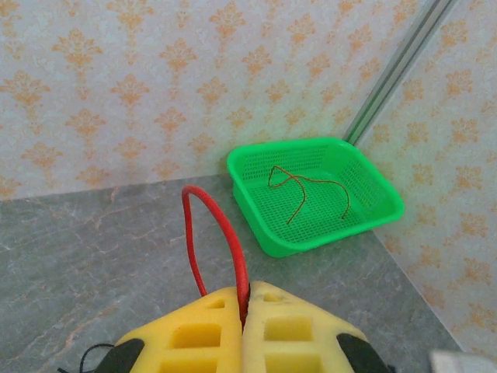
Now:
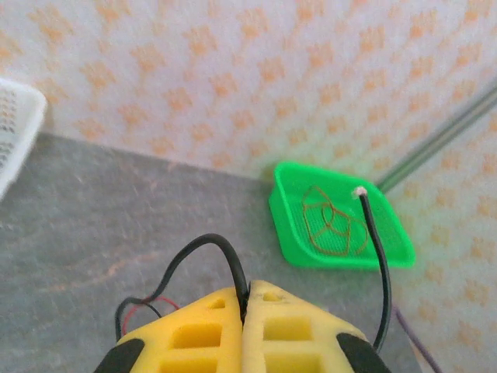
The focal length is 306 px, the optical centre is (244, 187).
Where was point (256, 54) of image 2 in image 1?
[153, 44]
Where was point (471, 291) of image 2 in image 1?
[469, 225]
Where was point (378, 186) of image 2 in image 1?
[346, 139]
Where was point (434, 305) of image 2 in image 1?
[435, 247]
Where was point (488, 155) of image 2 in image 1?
[450, 74]
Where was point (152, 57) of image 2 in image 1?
[30, 86]
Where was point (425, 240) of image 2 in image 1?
[409, 183]
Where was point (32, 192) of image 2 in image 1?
out of view
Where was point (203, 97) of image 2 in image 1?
[114, 111]
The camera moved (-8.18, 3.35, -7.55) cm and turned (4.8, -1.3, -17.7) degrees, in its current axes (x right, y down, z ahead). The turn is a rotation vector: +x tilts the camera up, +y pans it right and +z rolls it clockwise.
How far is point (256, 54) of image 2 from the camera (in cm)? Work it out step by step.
In image 1: (153, 44)
Lens distortion: small
With the camera's turn undone = (153, 44) rotated by (-4.8, 1.3, 17.7) degrees = (205, 56)
Shift in x = 205 - 256 = -51 px
Pixels from centre = 205 - 244 = -39 px
Depth = (focal length · move right - pixels from centre · move ahead) / shift = (306 · (-8.18) - (-39) · (-7.55)) / (-51) = (-2503.08 - 294.45) / (-51) = -2797.53 / (-51) = 54.9 cm
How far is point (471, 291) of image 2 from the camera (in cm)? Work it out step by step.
In image 1: (469, 225)
Lens distortion: small
With the camera's turn undone = (469, 225) rotated by (-4.8, 1.3, 17.7) degrees = (458, 323)
Shift in y = 323 - 291 = 32 px
Pixels from centre = 323 - 187 = 136 px
Depth = (focal length · move down - pixels from centre · move ahead) / shift = (306 · 3.35 - 136 · (-7.55)) / 32 = (1025.1 - (-1026.8)) / 32 = 2051.9 / 32 = 64.1 cm
